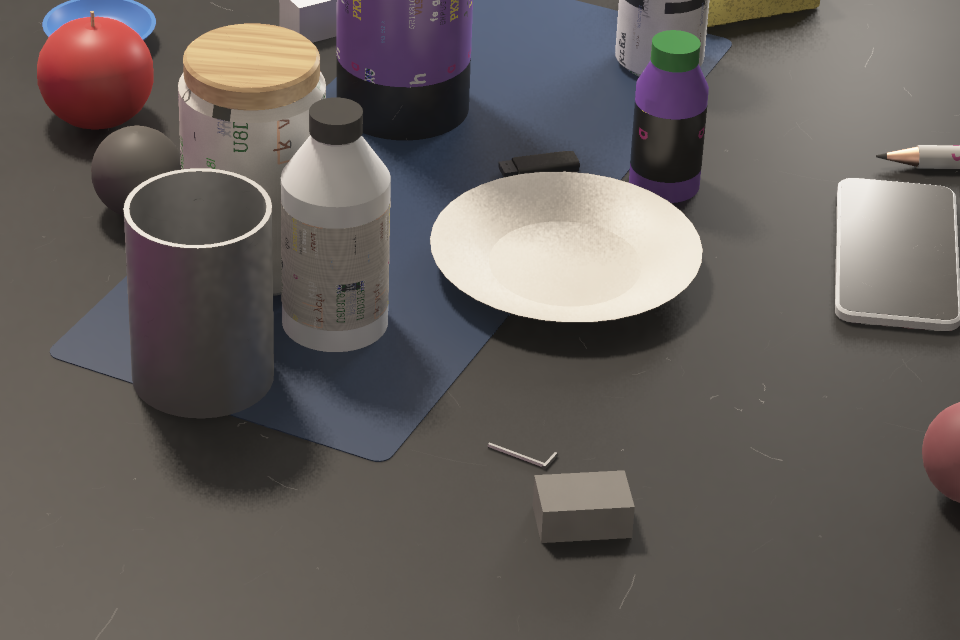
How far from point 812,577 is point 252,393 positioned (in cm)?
33.2

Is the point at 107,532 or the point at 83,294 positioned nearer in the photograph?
the point at 107,532

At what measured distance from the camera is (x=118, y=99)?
1.746 meters

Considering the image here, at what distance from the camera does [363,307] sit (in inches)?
61.98

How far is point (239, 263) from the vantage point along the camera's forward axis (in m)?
1.481

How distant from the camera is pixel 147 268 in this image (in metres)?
1.483

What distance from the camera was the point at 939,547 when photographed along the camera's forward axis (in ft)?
4.793

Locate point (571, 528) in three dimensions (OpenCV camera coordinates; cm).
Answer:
(4.8, 11.0, 145.0)

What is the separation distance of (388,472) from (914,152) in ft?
1.533

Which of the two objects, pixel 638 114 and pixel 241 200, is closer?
pixel 241 200

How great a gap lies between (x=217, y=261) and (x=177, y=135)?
0.323 m

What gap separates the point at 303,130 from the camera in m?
1.571

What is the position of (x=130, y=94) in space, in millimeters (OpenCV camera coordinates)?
(-223, -144, 1749)

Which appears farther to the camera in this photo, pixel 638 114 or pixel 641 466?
pixel 638 114

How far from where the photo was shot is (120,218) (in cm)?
169.6

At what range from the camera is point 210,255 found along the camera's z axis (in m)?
1.469

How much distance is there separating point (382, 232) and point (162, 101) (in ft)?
1.026
